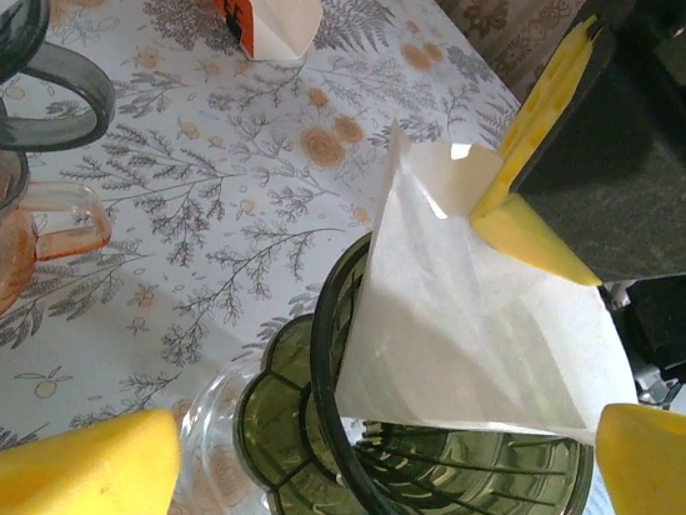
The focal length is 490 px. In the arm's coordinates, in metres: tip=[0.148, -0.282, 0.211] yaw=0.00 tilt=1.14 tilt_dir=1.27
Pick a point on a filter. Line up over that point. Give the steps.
Filter: at (476, 325)
Going straight down, the gripper lands at: (329, 453)
Offset right in the picture: about 0.033 m
Offset up in the picture: about 0.033 m
Picture right, in the arm's axes = (cos(yaw), sin(yaw)) = (cos(0.00), sin(0.00)) = (1.000, 0.000)
Picture up, in the arm's axes = (-sin(yaw), cos(yaw)) = (0.000, 1.000)
Move = offset right * picture right + offset up * picture up = 0.033 * (1.000, 0.000) + 0.033 * (0.000, 1.000) = (0.033, 0.033) m
Target = tip + move = (0.148, -0.282) + (0.033, 0.033) = (0.181, -0.249) m
Length of the move = sqrt(0.033^2 + 0.033^2) = 0.047 m
Lined up to begin with (within 0.02 m)? 0.047 >= 0.02, so no
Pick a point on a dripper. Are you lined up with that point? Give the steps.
Dripper: at (294, 451)
Going straight down, the gripper lands at: (329, 453)
Offset right in the picture: about 0.020 m (measured parallel to the ground, though from here the point appears left of the landing spot)
Offset up in the picture: about 0.015 m
Picture right, in the arm's axes = (cos(yaw), sin(yaw)) = (cos(0.00), sin(0.00)) = (1.000, 0.000)
Picture up, in the arm's axes = (-sin(yaw), cos(yaw)) = (0.000, 1.000)
Move = offset right * picture right + offset up * picture up = 0.020 * (1.000, 0.000) + 0.015 * (0.000, 1.000) = (0.020, 0.015) m
Target = tip + move = (0.148, -0.282) + (0.020, 0.015) = (0.168, -0.267) m
Length of the move = sqrt(0.020^2 + 0.015^2) = 0.025 m
Lined up (within 0.02 m)? 0.025 >= 0.02, so no
